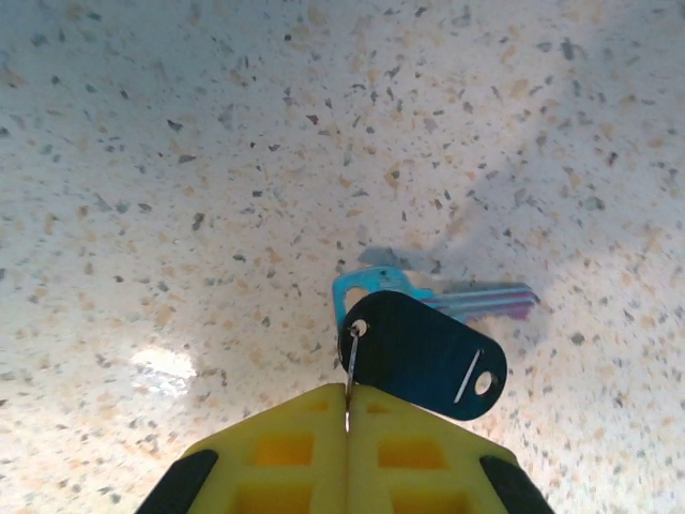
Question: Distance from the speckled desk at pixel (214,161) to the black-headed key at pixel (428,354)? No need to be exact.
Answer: 0.07 m

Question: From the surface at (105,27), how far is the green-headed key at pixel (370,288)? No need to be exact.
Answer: 0.08 m

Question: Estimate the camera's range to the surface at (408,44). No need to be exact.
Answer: 0.10 m

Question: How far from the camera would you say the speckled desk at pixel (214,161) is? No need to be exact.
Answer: 0.10 m

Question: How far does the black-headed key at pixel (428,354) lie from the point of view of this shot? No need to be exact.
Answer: 0.10 m

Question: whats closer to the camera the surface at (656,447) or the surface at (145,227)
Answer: the surface at (145,227)

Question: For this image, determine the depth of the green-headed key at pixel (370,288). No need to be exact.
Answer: 0.10 m

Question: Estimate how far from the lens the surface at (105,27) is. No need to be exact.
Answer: 0.09 m

